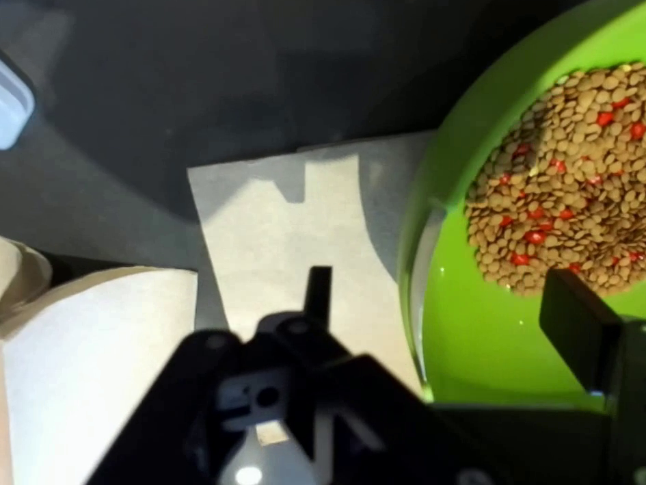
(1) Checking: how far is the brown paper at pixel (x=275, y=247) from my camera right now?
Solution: 23.5 cm
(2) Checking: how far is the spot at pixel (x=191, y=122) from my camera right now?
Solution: 20.6 cm
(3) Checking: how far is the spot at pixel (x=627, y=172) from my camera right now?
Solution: 22.9 cm
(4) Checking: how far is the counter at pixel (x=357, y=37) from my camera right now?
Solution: 19.6 cm
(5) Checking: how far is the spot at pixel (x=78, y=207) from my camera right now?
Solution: 21.8 cm
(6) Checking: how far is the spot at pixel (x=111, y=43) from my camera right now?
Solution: 19.0 cm
